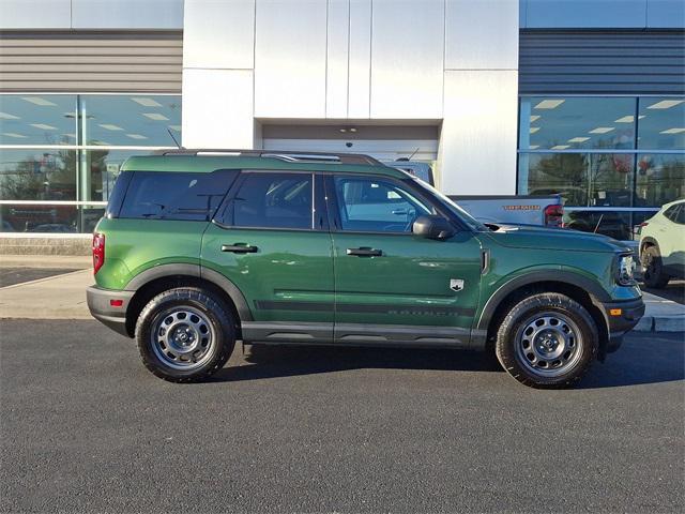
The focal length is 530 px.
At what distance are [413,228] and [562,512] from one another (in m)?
2.36

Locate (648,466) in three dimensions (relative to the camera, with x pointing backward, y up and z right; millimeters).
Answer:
(-3246, -1292, 1887)

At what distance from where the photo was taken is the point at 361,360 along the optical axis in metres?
5.41

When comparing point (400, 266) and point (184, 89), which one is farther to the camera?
point (184, 89)

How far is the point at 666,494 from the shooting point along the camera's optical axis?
2928 mm

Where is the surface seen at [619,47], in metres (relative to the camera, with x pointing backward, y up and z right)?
(-12.53, 4.99, 6.60)

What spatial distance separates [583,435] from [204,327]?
313cm

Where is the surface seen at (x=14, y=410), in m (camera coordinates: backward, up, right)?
(-4.04, -1.18, -2.52)

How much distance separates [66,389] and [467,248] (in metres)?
3.63

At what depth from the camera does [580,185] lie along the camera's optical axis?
1302cm

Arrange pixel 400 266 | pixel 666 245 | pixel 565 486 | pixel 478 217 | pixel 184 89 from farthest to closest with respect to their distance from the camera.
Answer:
pixel 184 89, pixel 666 245, pixel 478 217, pixel 400 266, pixel 565 486

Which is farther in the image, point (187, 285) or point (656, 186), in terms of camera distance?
point (656, 186)

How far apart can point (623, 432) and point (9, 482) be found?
156 inches

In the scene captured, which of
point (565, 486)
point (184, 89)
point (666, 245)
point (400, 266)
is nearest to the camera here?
point (565, 486)

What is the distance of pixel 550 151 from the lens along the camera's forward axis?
12.9m

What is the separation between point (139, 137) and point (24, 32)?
12.1ft

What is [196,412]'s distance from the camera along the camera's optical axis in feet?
13.2

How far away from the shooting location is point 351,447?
3.46 metres

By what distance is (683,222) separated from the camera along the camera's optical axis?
8719mm

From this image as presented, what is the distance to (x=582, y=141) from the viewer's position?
512 inches

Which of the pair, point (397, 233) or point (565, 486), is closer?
point (565, 486)

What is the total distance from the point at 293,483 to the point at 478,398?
6.38 ft

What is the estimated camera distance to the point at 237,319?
474 centimetres
